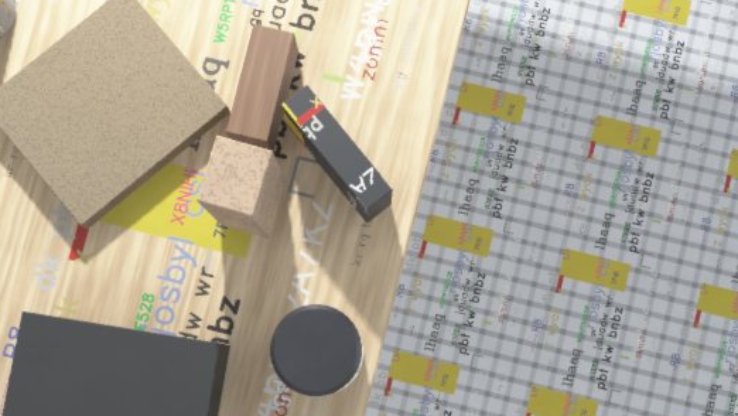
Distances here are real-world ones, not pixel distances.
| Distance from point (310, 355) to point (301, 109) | 0.215 metres |
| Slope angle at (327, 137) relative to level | 0 deg |
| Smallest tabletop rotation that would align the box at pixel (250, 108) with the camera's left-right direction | 77 deg |
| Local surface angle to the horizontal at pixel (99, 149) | 0 deg |
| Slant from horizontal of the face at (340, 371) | 2 deg |
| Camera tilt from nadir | 10 deg |
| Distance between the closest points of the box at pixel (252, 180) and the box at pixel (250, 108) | 0.020 metres |
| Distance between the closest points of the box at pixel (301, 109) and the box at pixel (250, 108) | 0.007 metres |
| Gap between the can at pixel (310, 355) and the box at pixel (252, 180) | 0.080 metres |
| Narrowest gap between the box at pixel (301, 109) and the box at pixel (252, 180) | 0.034 metres |
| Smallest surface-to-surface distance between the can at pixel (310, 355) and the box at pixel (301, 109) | 0.089 metres |
